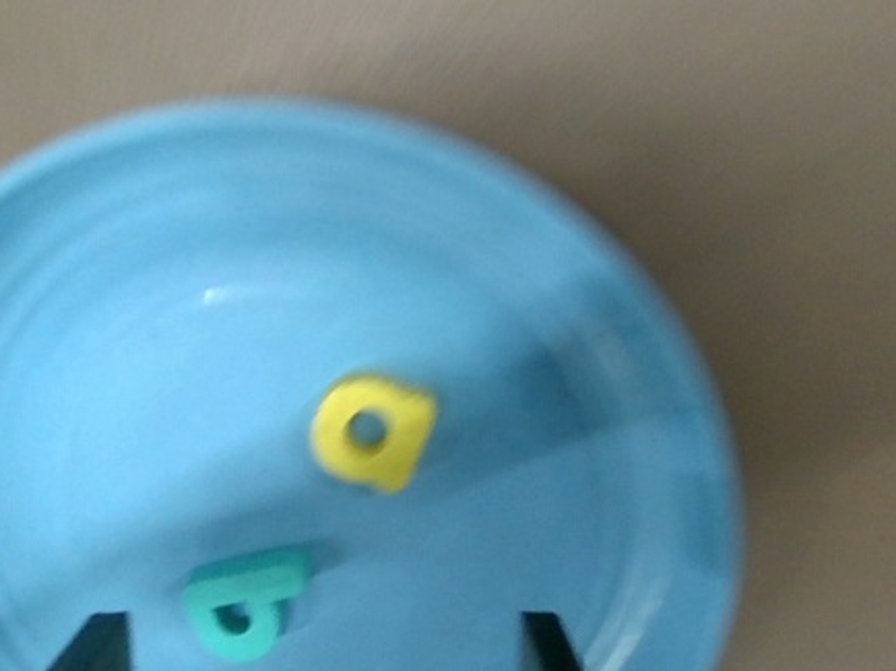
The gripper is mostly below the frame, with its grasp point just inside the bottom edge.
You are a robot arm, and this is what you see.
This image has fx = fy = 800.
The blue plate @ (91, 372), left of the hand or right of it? left
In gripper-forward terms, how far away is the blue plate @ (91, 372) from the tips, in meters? 0.024
